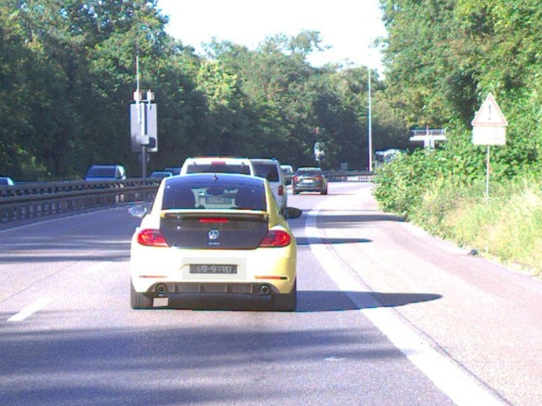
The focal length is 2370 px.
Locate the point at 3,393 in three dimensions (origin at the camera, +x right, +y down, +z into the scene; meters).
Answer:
(-1.77, 1.26, 15.70)

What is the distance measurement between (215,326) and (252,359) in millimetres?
3642

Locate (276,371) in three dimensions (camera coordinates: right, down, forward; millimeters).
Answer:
(45, 1255, 17736)

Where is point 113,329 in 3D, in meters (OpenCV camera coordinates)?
(-1.46, 1.17, 21.86)

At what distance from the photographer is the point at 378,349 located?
65.4 feet

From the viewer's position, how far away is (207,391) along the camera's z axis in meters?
16.0

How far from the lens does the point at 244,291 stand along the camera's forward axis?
23.8 meters

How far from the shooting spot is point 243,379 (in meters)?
17.0

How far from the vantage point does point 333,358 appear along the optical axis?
18.9m

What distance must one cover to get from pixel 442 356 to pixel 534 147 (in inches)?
1863

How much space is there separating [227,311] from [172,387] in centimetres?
852

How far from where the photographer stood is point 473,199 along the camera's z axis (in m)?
54.9

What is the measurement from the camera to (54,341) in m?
20.2

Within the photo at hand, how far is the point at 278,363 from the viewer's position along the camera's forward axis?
18.6 meters

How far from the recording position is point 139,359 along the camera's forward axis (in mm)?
18673

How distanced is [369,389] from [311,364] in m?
2.04

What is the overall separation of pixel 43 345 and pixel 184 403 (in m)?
4.93
